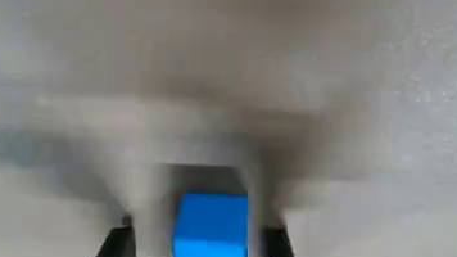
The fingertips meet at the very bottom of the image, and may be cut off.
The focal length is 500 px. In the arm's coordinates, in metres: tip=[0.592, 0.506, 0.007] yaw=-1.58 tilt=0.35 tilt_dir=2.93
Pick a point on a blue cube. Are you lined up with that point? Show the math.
Blue cube: pixel (211, 240)
Where the gripper would land: (201, 247)
Error right in the picture ≈ 0.006 m
Error up in the picture ≈ 0.023 m
Picture right, in the arm's axes = (cos(yaw), sin(yaw)) = (cos(-1.58), sin(-1.58)) = (-0.009, -1.000)
Picture up, in the arm's axes = (-sin(yaw), cos(yaw)) = (1.000, -0.009)
Move = error right * picture right + error up * picture up = 0.006 * (-0.009, -1.000) + 0.023 * (1.000, -0.009) = (0.023, -0.006) m
Target = tip + move = (0.592, 0.506) + (0.023, -0.006) = (0.615, 0.500) m
Distance to move = sqrt(0.023^2 + (-0.006)^2) = 0.024 m
Lined up (within 0.02 m)? 0.024 >= 0.02, so no
